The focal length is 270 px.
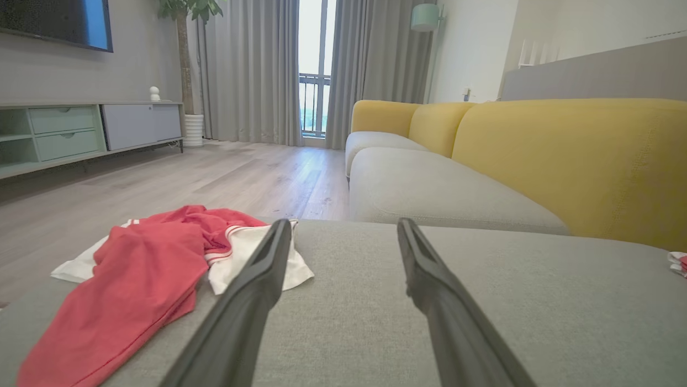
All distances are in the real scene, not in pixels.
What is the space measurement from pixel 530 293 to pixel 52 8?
278.1cm

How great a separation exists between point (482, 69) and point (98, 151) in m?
2.82

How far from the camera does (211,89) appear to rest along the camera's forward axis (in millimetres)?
3627

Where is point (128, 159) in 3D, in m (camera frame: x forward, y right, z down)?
(2.315, -1.880, -0.298)

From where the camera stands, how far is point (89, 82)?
2.03 metres

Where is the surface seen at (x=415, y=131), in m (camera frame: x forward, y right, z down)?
(2.576, 0.680, -0.580)

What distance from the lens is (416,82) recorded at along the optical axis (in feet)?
11.88

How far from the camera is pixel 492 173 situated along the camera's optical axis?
1205mm

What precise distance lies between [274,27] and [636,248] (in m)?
3.94

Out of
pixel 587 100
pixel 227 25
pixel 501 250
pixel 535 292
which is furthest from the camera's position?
pixel 227 25

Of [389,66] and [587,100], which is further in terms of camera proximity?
[389,66]

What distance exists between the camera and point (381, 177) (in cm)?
93.9

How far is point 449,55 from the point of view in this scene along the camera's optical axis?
2829mm

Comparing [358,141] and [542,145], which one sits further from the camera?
[358,141]

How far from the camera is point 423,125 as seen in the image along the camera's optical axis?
7.658 feet

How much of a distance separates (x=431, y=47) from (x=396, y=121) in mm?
1401

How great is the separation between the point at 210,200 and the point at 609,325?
168.6cm

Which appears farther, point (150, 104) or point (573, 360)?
point (150, 104)

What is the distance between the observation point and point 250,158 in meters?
2.76

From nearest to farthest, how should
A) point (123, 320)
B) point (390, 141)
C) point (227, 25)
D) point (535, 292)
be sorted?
1. point (123, 320)
2. point (535, 292)
3. point (390, 141)
4. point (227, 25)

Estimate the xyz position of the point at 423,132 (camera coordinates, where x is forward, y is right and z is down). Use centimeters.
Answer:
(230.4, 67.9, -51.0)

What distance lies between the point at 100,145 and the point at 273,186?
1208 mm

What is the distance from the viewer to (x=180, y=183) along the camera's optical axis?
184.0 centimetres
